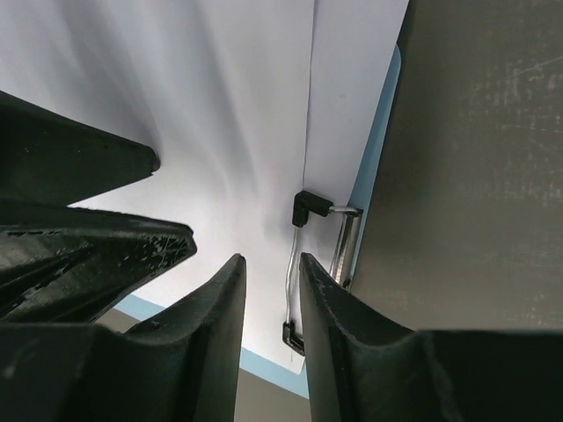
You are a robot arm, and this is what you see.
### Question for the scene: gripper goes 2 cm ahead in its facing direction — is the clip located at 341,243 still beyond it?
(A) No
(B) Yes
A

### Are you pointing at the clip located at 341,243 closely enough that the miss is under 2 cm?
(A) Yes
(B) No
B

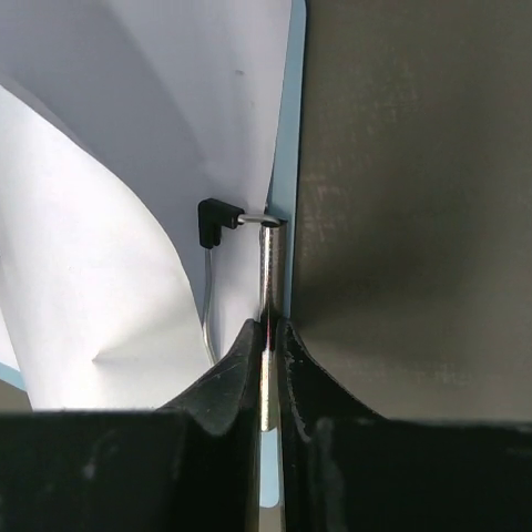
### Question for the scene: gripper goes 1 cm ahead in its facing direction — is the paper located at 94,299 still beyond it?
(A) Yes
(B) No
A

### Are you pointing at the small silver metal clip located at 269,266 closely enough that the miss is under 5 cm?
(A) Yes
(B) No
A

